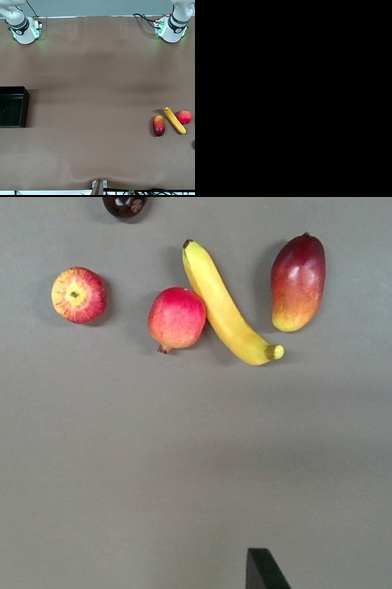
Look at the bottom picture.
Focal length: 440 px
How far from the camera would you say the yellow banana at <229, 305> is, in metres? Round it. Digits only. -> 0.57
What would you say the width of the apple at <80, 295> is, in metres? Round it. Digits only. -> 0.07
